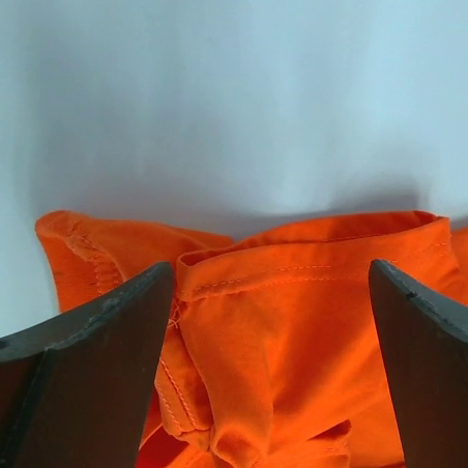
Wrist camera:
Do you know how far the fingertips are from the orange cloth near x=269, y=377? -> roughly 6.7 centimeters
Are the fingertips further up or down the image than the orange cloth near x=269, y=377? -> up
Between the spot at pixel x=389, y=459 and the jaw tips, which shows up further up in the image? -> the jaw tips
